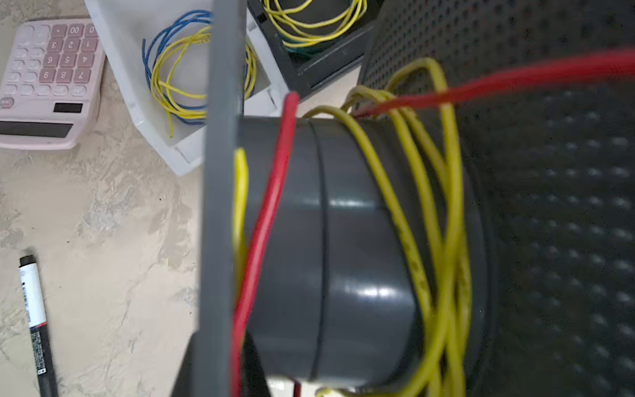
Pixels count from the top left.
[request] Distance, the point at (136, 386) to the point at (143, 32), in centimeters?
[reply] 31.7
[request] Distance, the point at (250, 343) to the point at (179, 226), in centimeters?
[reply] 28.1
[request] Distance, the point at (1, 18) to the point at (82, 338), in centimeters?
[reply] 36.1
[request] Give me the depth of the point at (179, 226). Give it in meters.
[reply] 0.349
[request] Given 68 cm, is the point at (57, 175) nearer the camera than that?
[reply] yes
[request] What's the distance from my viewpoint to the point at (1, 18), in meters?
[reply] 0.361
